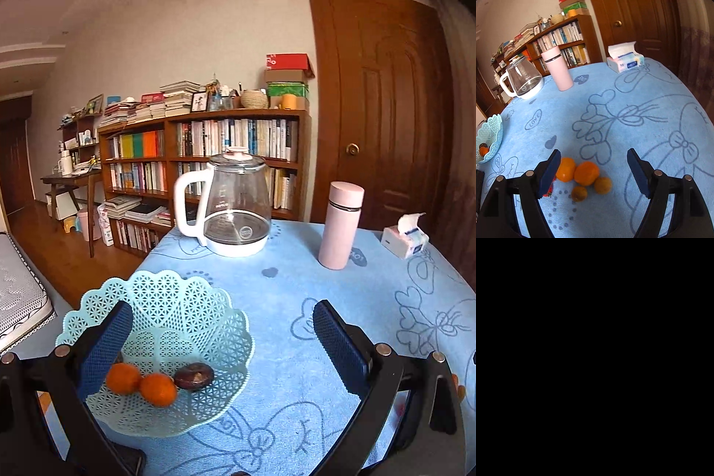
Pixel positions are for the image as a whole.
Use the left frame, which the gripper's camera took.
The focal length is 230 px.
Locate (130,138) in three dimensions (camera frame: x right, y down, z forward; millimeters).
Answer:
(-825, -781, 1488)

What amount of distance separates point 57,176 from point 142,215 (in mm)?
1193

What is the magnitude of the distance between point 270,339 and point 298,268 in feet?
0.57

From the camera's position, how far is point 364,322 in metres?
0.29

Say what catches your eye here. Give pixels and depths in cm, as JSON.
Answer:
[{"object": "basket", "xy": [223, 351], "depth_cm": 23.2}]

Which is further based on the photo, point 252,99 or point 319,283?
point 252,99

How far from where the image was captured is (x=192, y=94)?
1.12 meters

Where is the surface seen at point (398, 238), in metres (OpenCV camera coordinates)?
(0.392, 0.000, 0.447)

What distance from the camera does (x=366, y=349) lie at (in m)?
0.07

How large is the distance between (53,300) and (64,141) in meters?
2.23

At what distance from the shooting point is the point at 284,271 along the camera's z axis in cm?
40.0

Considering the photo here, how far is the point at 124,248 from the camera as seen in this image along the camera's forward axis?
1921 millimetres

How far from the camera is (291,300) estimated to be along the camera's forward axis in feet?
1.11

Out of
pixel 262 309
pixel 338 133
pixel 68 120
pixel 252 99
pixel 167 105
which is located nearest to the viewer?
pixel 262 309

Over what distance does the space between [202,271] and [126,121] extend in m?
1.50

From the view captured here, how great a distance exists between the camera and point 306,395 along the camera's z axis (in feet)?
0.65

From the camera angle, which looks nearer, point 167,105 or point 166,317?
point 166,317

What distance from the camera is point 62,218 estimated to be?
89.75 inches
